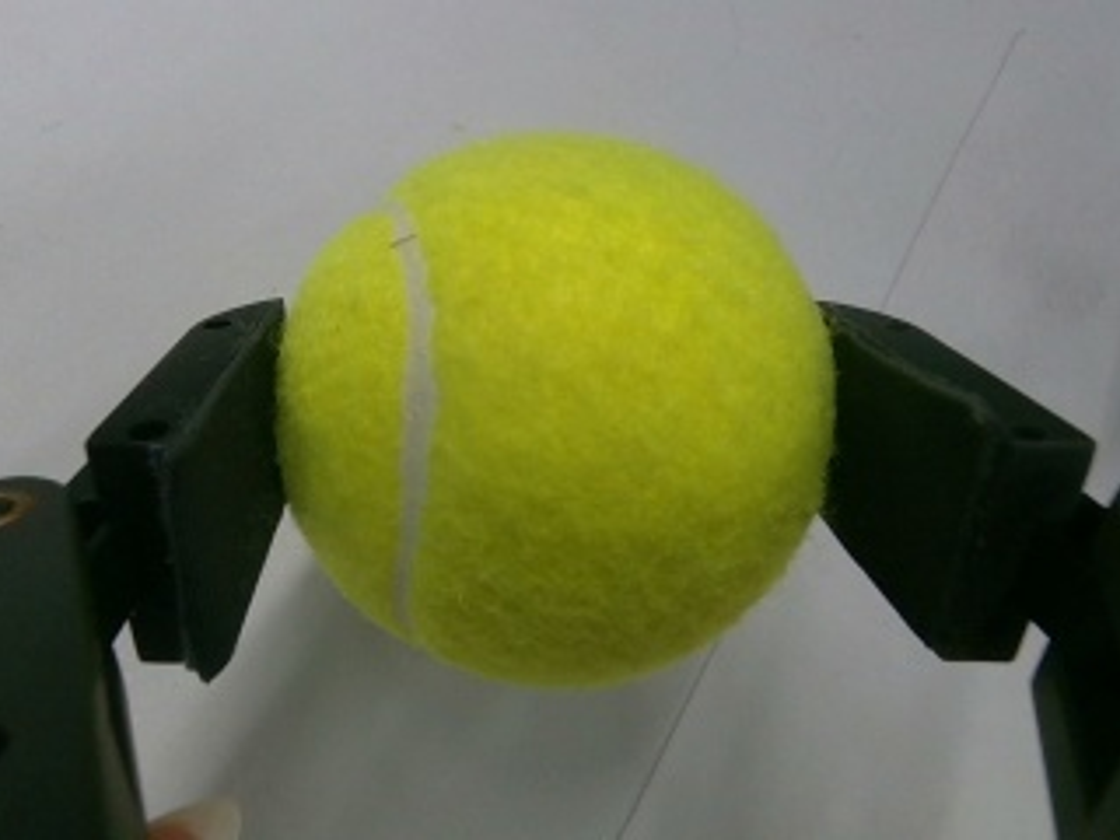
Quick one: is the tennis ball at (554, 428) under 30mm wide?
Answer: no
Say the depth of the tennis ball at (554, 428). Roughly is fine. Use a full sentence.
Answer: The camera sees the tennis ball at (554, 428) at a depth of 8cm.
